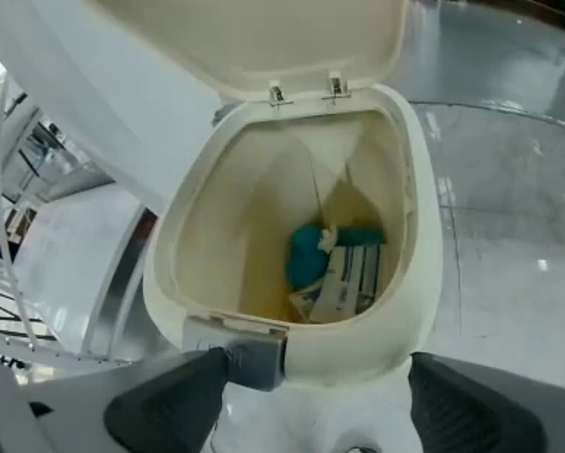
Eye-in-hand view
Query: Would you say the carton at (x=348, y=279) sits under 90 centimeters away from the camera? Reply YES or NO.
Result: YES
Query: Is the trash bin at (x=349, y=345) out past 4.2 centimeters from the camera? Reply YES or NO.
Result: YES
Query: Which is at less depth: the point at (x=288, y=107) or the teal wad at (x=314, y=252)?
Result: point at (x=288, y=107)
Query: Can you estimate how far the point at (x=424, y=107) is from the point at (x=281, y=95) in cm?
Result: 27.1
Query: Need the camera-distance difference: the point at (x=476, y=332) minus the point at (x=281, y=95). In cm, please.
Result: 9.0
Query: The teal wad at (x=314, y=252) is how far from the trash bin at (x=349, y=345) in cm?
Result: 31.6
